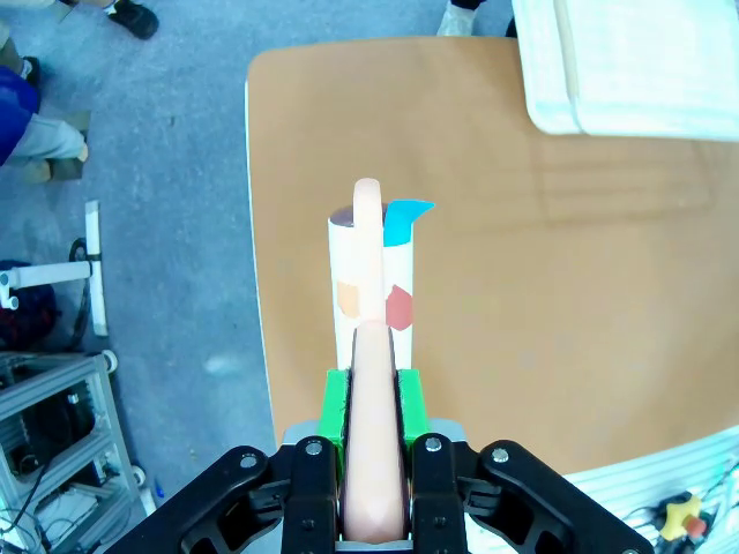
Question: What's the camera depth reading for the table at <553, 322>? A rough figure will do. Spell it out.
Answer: four hundred eighty-five millimetres

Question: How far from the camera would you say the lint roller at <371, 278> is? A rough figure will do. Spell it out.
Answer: one hundred fifty-six millimetres

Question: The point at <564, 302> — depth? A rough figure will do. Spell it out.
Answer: four hundred eighty-two millimetres

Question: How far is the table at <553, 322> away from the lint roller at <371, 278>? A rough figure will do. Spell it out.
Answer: four hundred four millimetres

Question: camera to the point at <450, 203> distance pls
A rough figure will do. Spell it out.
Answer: four hundred eighty-one millimetres

